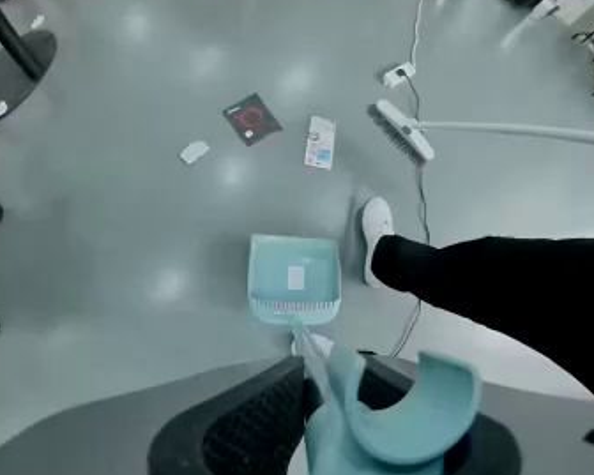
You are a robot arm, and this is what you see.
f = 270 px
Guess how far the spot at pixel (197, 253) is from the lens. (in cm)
83.2
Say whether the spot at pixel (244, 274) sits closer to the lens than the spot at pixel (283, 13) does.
Yes.
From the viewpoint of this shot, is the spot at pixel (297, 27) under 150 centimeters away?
Yes.
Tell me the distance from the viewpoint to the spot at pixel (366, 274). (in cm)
84.1
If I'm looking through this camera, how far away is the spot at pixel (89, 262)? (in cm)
80.0
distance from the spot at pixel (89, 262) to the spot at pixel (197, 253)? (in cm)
38.8
